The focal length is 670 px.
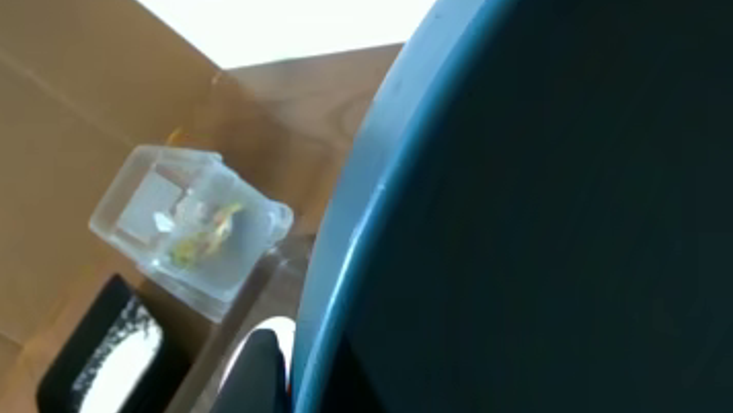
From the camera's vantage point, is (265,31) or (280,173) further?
(265,31)

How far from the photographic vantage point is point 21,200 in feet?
3.487

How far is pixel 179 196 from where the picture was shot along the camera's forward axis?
909 millimetres

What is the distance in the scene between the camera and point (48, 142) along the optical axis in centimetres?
107.6

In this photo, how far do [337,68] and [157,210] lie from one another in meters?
0.314

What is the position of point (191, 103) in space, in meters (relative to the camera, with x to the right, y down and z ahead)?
(-0.326, -0.191, 1.204)

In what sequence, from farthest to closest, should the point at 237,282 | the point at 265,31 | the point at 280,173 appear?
1. the point at 265,31
2. the point at 280,173
3. the point at 237,282

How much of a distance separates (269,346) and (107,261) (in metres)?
1.079

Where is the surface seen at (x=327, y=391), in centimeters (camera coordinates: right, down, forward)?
(-0.4, 2.0, 7.4)

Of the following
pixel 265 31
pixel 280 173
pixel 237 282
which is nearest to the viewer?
pixel 237 282

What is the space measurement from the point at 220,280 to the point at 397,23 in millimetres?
336

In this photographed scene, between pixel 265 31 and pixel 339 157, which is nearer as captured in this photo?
pixel 339 157

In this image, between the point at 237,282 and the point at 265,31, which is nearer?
the point at 237,282

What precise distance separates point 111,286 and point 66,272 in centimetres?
30.6

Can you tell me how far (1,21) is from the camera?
1.008 metres

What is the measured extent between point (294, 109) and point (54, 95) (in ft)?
1.578

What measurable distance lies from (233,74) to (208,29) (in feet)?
0.361

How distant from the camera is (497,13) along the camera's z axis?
0.064 m

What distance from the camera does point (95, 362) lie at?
33.59 inches

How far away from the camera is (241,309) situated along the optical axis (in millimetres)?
660

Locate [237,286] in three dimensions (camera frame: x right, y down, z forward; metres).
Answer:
(-0.135, 0.082, 0.690)

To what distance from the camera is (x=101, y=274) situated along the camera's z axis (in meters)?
1.071

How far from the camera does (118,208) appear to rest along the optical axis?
0.881 m
